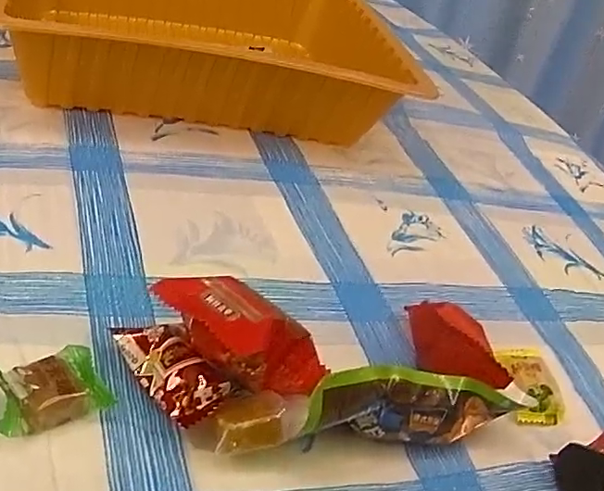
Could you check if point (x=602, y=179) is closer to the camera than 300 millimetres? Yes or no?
no
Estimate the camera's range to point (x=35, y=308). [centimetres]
26.2 centimetres
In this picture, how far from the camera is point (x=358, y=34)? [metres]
0.508 metres
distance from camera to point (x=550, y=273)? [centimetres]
41.6 centimetres
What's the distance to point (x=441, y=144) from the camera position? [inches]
20.4 inches
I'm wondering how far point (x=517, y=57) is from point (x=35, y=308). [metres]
0.896 metres
